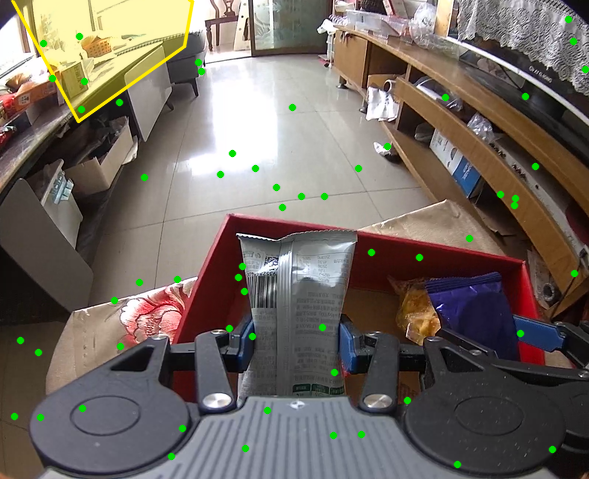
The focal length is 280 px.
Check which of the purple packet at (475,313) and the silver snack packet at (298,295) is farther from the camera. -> the purple packet
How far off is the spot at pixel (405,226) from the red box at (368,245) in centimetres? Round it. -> roughly 12 cm
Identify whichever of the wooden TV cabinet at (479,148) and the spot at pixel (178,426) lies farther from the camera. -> the wooden TV cabinet at (479,148)
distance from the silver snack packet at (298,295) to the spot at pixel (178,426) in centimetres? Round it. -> roughly 9 cm
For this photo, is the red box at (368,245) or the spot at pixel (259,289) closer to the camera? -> the spot at pixel (259,289)
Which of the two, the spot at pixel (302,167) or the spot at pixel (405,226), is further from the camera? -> the spot at pixel (302,167)
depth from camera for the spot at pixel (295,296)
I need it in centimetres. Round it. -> roughly 13 cm
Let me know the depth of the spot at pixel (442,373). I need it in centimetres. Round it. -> roughly 7 cm
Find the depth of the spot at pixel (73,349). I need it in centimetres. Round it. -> roughly 21 cm
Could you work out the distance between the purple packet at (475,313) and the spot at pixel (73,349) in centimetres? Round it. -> roughly 37 cm
